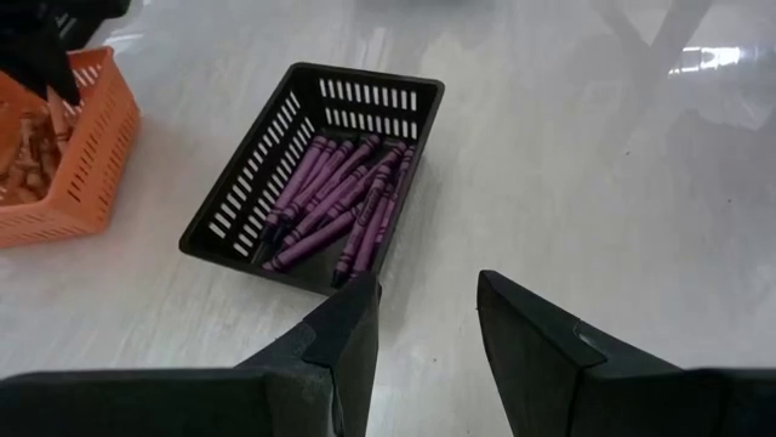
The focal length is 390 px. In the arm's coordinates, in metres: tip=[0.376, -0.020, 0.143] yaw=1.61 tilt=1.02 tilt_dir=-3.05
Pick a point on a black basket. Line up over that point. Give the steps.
Black basket: pixel (247, 182)
Going straight down, the gripper lands at: (433, 404)
Offset right in the image ≈ -0.111 m
Offset up in the image ≈ 0.125 m
Image right, in the arm's axes = (cos(yaw), sin(yaw)) = (cos(1.61), sin(1.61)) = (-0.039, 0.999)
Image up, in the arm's axes = (-sin(yaw), cos(yaw)) = (-0.999, -0.039)
Move = offset right * image right + offset up * image up = -0.111 * (-0.039, 0.999) + 0.125 * (-0.999, -0.039) = (-0.121, -0.116) m
Goal = tip + move = (0.376, -0.020) + (-0.121, -0.116) = (0.255, -0.136) m
Length of the move = sqrt((-0.121)^2 + (-0.116)^2) = 0.168 m
Lined up to begin with (within 0.02 m)? 0.168 >= 0.02, so no
